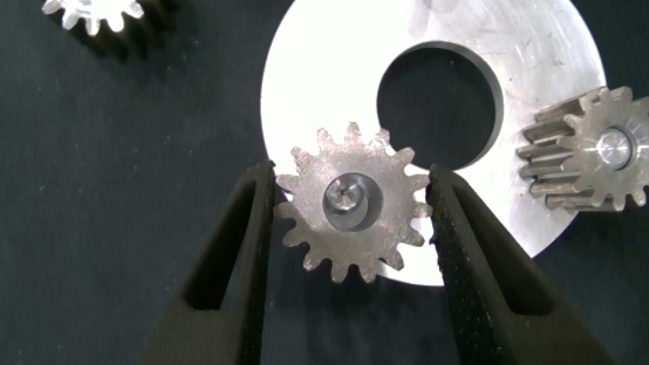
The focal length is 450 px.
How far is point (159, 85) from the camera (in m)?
0.171
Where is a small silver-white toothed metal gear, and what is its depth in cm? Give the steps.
Location: (594, 157)
Edge pixels: (596, 89), (596, 209)
Size in pixels = 209 - 89 = 120 px
True size ≈ 4.2 cm
Distance from the camera = focal length × true size / size in pixels = 450 × 4.2 / 120 = 15.8 cm
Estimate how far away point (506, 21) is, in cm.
17.4
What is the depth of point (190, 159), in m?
0.171
